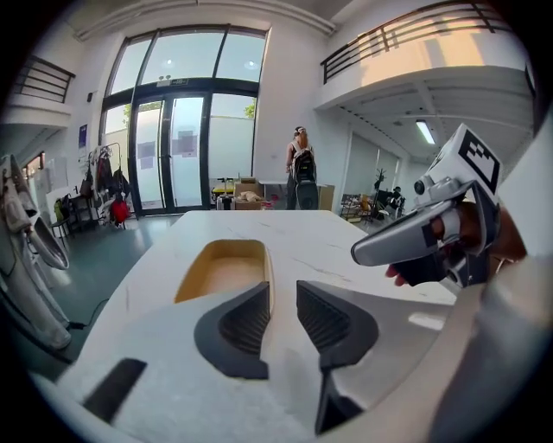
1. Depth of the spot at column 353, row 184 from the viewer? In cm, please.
The depth is 342.4 cm.
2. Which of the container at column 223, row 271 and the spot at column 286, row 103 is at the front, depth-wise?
Should be the container at column 223, row 271.
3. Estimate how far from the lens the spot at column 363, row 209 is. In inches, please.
144.3 in.
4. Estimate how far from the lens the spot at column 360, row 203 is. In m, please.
Close to 3.628 m.
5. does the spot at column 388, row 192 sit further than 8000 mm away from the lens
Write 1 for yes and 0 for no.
0
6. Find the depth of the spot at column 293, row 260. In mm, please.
That's 298 mm.
